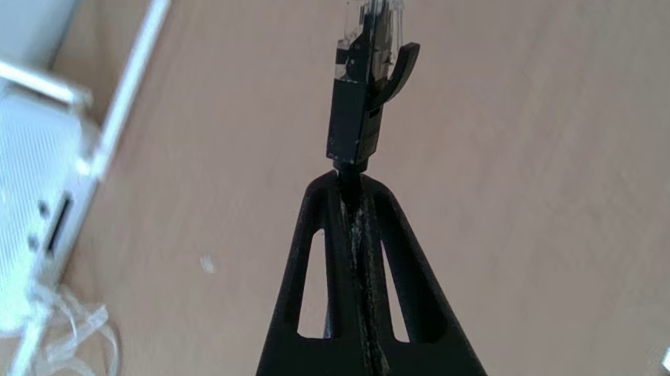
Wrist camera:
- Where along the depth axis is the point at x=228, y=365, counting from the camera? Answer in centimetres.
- 36 centimetres.
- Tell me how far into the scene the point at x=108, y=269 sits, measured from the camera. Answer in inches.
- 17 inches.
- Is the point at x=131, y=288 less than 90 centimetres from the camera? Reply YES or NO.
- YES.
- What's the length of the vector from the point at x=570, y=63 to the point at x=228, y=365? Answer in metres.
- 0.31 metres.
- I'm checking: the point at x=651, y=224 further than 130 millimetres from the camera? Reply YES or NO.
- YES.
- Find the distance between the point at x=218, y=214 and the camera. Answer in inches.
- 15 inches.
